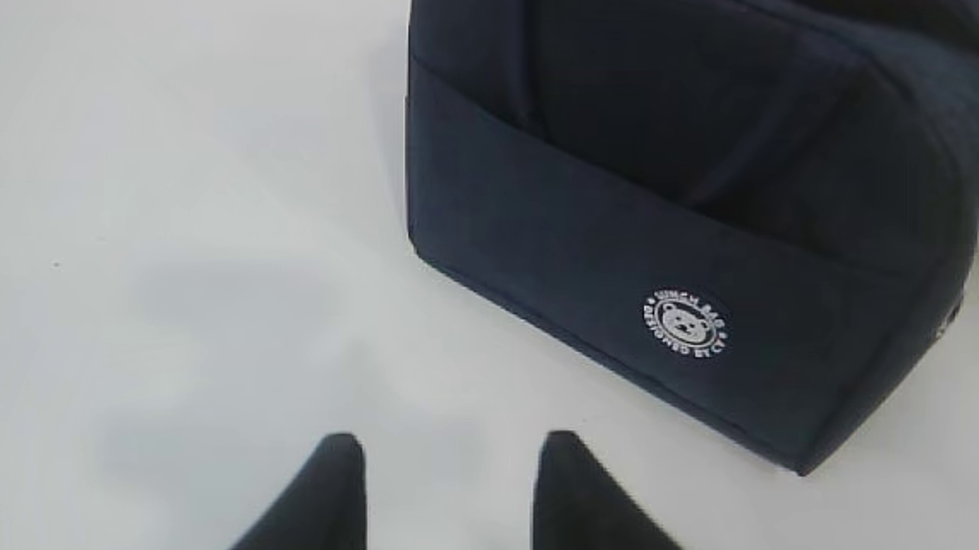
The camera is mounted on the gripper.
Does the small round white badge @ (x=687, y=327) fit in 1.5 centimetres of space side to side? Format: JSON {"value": false}
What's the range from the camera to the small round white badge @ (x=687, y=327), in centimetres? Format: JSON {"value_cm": 32.8}
